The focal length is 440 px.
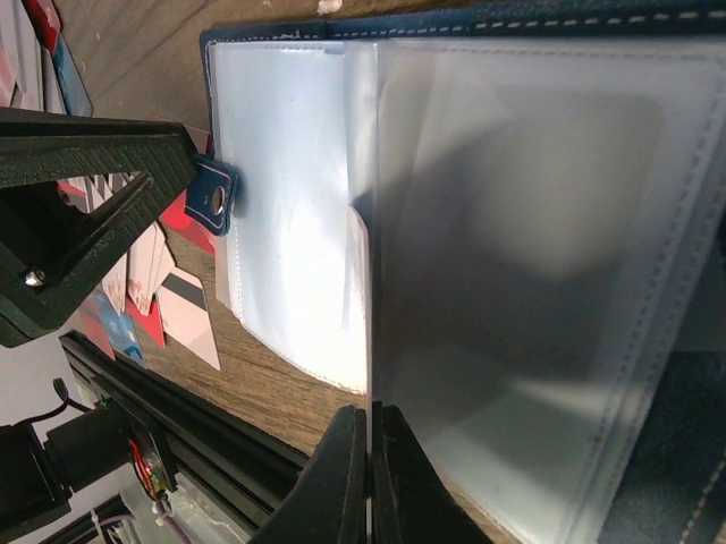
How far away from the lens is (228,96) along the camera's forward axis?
13.1 cm

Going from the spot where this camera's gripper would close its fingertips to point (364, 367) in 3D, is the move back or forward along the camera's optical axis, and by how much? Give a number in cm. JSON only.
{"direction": "forward", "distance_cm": 3.2}

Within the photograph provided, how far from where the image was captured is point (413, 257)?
0.103 meters

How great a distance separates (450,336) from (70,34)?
0.254m

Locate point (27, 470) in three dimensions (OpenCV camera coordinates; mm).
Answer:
(-276, 165, 363)

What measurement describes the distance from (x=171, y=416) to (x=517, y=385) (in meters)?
0.323

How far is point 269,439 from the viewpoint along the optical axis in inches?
8.87

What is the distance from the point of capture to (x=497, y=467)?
0.102m

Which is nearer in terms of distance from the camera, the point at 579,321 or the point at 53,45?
the point at 579,321

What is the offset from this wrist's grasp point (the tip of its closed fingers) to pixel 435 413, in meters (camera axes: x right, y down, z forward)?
(0.017, 0.001, 0.017)

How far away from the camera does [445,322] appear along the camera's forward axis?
0.331 feet

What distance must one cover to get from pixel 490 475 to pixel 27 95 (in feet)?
1.230

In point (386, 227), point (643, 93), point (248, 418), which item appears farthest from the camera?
point (248, 418)

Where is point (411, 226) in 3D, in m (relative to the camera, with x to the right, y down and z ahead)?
(0.011, -0.010, 0.100)

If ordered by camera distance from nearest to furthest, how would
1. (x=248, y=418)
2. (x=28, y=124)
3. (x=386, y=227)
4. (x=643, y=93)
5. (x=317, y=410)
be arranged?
(x=643, y=93) → (x=386, y=227) → (x=28, y=124) → (x=317, y=410) → (x=248, y=418)

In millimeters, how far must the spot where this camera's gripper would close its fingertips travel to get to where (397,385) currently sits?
26

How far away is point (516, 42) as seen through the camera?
0.244 ft

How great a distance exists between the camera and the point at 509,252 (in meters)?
0.084

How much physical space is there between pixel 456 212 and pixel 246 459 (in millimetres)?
230

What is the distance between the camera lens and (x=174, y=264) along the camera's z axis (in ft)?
0.754

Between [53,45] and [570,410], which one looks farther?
[53,45]

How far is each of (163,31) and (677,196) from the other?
0.175m

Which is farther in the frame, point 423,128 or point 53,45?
point 53,45

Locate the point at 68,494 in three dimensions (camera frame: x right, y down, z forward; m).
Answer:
(-0.256, 0.195, 0.384)

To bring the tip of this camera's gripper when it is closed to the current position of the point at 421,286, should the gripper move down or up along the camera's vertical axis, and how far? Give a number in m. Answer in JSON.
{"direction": "up", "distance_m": 0.031}

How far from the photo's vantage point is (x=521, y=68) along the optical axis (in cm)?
7.4
